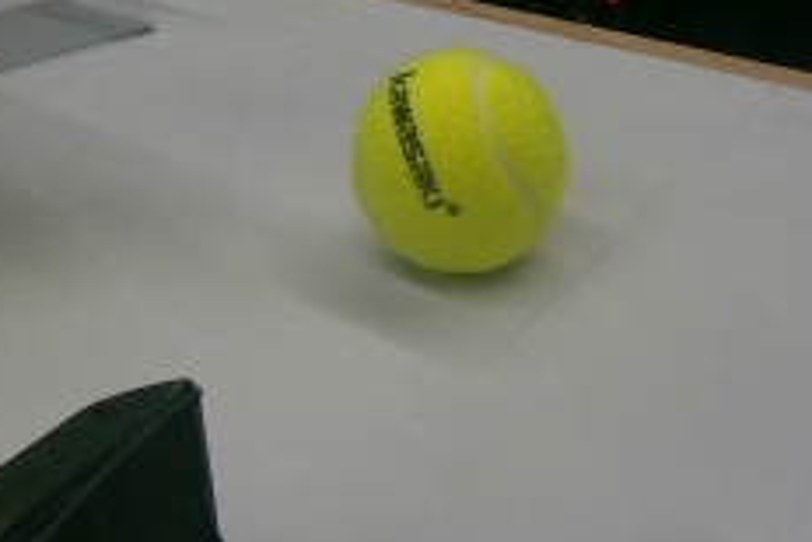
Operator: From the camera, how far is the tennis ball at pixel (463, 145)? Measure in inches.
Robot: That's 7.9 inches.
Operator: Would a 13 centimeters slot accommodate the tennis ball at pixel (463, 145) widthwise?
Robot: yes
